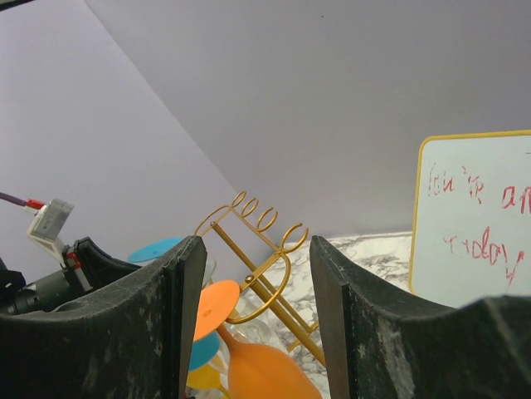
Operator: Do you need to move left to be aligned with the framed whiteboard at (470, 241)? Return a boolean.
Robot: False
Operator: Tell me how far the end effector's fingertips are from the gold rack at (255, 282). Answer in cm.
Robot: Roughly 16.5cm.
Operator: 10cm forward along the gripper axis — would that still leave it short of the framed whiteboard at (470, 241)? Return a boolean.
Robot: True
